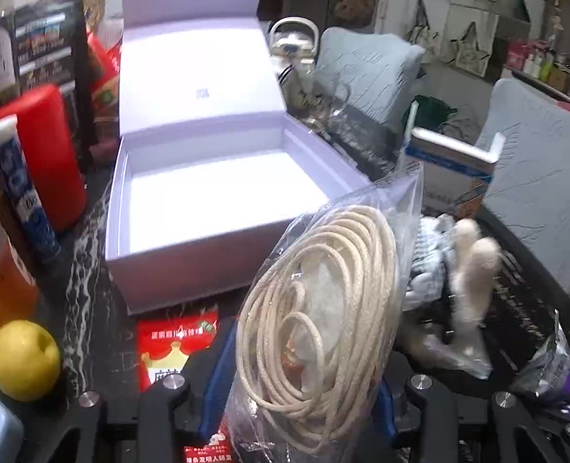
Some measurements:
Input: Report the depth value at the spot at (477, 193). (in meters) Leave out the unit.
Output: 0.307
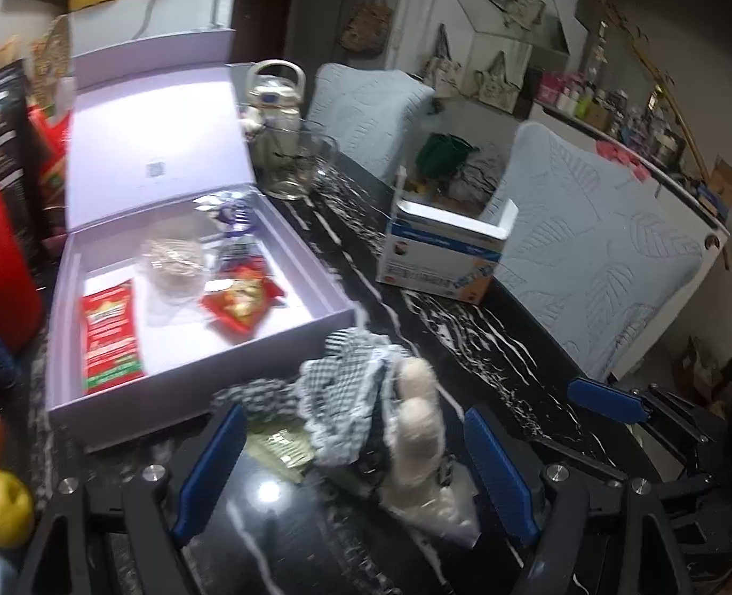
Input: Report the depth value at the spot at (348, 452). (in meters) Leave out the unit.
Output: 0.138
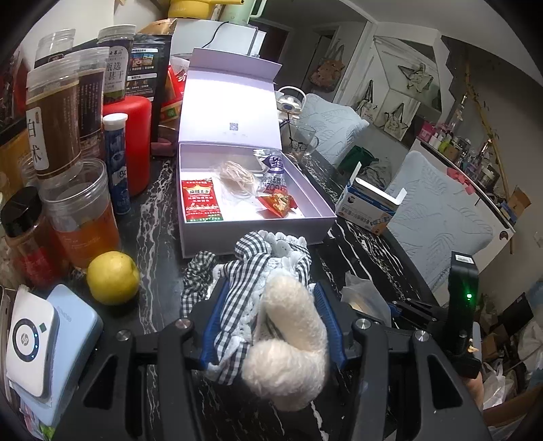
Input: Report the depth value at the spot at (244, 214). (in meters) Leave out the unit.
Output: 0.335
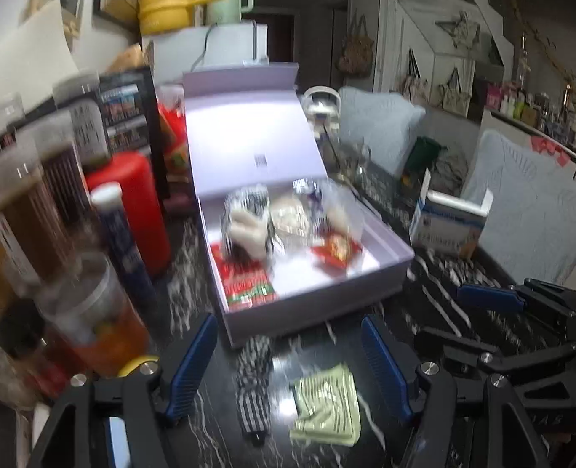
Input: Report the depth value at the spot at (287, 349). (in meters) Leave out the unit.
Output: 0.243
